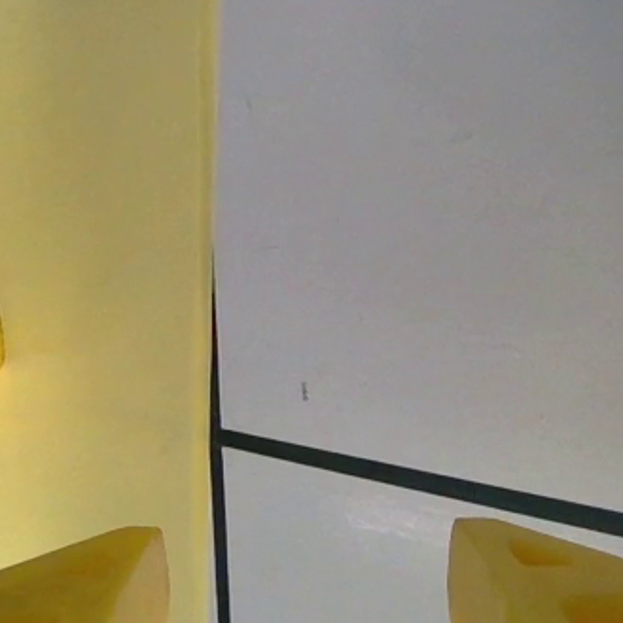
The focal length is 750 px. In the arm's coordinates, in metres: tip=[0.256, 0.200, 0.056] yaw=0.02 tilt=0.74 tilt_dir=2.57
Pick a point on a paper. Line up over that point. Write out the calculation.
Paper: at (67, 78)
Where the gripper would land: (464, 466)
Gap right in the picture ≈ -0.099 m
Gap up in the picture ≈ 0.080 m
Picture right, in the arm's axes = (cos(yaw), sin(yaw)) = (cos(0.02), sin(0.02)) = (1.000, 0.020)
Picture up, in the arm's axes = (-sin(yaw), cos(yaw)) = (-0.020, 1.000)
Move = gap right * picture right + gap up * picture up = -0.099 * (1.000, 0.020) + 0.080 * (-0.020, 1.000) = (-0.101, 0.078) m
New position = tip + move = (0.256, 0.200) + (-0.101, 0.078) = (0.155, 0.278) m
Distance to move = sqrt((-0.101)^2 + 0.078^2) = 0.128 m
Lined up before moving (within 0.02 m)? 0.128 >= 0.02, so no
